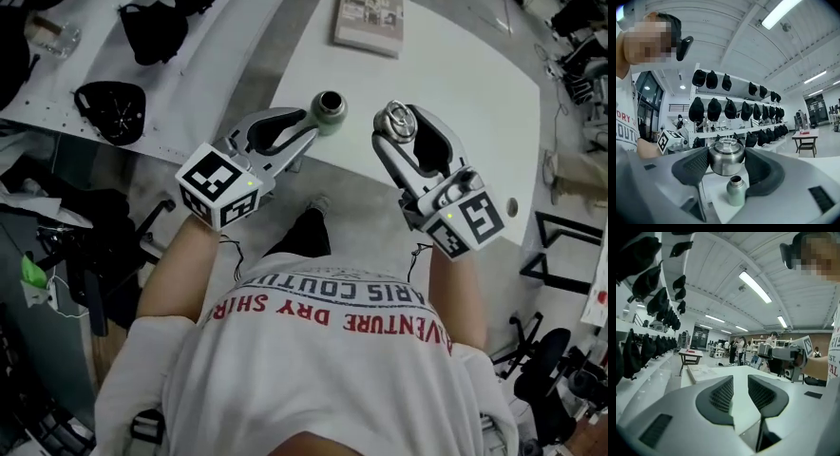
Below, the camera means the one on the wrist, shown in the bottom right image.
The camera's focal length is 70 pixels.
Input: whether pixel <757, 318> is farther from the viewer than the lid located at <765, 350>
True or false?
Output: true
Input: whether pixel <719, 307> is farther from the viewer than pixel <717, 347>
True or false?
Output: false
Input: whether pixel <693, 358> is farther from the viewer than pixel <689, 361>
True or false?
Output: true
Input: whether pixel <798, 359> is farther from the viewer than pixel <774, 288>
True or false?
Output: false
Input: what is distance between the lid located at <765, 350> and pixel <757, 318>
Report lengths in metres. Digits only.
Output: 4.00
